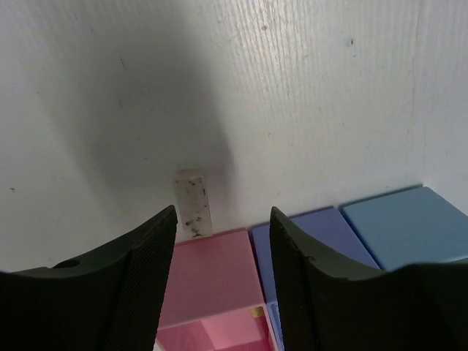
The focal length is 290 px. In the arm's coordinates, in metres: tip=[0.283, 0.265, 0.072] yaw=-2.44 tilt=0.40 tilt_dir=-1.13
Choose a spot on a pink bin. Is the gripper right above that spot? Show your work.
Pink bin: pixel (213, 311)
Spot straight below the gripper: (216, 163)
Offset right in the image ≈ -0.006 m
Offset up in the image ≈ -0.068 m
Image right, in the arm's axes = (cos(yaw), sin(yaw)) = (cos(-2.44), sin(-2.44)) = (-0.764, -0.645)
Image up, in the arm's axes = (-sin(yaw), cos(yaw)) = (0.645, -0.764)
Move = offset right × image right + offset up × image up = -0.006 × (-0.764, -0.645) + (-0.068) × (0.645, -0.764) = (-0.039, 0.056) m
New position = tip + move = (0.283, 0.265) + (-0.039, 0.056) = (0.244, 0.321) m
Distance to move = √((-0.039)² + 0.056²) = 0.068 m
Lined up (within 0.02 m)? 0.068 ≥ 0.02, so no
